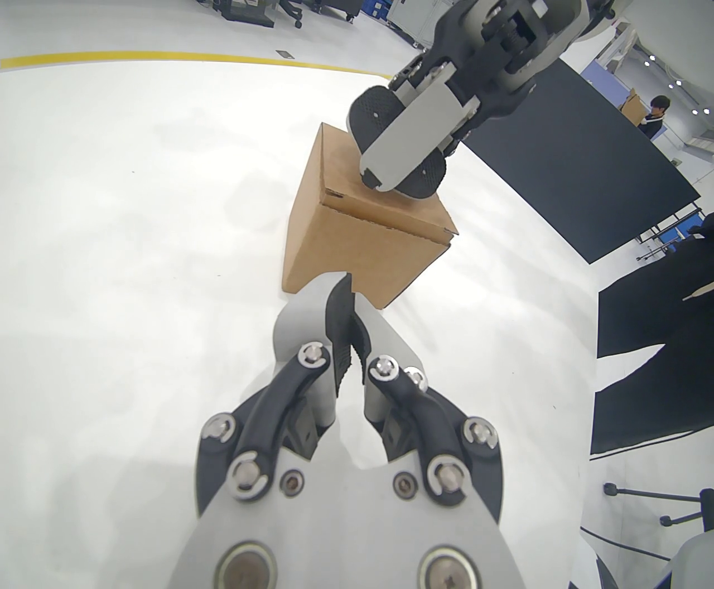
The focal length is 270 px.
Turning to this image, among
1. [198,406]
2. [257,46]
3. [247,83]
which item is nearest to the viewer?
[198,406]

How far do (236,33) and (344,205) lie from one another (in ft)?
9.381

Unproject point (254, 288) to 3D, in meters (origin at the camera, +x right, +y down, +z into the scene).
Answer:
(-0.062, -0.007, 0.178)

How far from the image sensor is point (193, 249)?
0.571 ft

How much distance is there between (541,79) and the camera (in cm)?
77.3

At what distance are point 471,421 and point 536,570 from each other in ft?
0.610

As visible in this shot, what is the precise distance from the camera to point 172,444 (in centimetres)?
11.8

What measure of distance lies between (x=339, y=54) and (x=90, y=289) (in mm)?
3605

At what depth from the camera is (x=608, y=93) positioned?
12.974ft

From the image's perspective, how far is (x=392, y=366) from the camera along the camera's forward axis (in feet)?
0.273

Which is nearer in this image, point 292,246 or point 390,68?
point 292,246

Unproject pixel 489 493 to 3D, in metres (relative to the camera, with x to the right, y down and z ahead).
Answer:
(0.034, 0.046, 0.061)

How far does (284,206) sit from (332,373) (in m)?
0.185

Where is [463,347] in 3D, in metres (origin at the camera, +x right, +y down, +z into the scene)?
(0.102, 0.044, 0.235)

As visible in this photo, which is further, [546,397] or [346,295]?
[546,397]

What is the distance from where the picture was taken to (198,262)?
0.561 ft

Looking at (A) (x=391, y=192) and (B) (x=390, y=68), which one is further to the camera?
(B) (x=390, y=68)

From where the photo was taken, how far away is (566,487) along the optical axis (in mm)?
200

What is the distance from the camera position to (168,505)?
106mm

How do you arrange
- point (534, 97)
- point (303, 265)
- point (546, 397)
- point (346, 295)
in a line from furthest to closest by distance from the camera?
point (534, 97)
point (546, 397)
point (303, 265)
point (346, 295)

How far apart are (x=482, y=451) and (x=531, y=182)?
45.14 inches

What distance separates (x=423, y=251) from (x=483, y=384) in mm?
140

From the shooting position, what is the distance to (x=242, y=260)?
0.185m
